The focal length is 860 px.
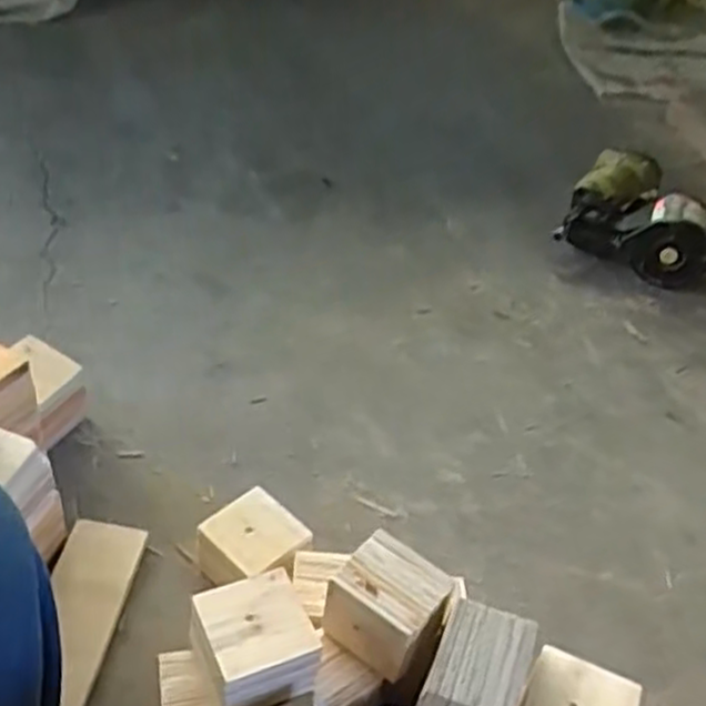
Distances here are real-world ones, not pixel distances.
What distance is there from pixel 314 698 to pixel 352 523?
332mm

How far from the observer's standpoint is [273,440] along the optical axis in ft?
3.835

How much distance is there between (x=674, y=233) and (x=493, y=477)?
65.6 cm

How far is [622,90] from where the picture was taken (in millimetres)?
2422

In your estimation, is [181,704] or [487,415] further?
[487,415]

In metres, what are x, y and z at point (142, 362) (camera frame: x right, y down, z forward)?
(-0.307, 0.014, 1.254)

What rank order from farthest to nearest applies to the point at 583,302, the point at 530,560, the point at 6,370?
the point at 583,302 > the point at 530,560 > the point at 6,370

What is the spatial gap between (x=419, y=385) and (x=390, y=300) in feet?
0.797

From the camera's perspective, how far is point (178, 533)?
1023 mm

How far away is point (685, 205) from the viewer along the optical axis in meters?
1.626

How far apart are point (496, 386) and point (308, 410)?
0.312 meters

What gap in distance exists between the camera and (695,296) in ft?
5.312

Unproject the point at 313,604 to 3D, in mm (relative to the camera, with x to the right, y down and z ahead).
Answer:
(-40, 256, 864)

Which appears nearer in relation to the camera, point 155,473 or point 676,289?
point 155,473

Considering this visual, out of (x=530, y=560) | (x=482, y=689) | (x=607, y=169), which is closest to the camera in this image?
(x=482, y=689)

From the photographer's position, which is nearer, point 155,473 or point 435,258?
point 155,473

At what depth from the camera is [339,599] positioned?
31.27 inches

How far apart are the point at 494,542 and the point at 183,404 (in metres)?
0.439

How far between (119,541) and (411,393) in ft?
1.661

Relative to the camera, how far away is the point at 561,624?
3.310 ft

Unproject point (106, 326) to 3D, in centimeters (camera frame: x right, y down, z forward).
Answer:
(-38.7, -4.0, 134.5)

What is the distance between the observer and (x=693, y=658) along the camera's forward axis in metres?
0.980

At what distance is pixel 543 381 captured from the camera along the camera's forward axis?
1365mm
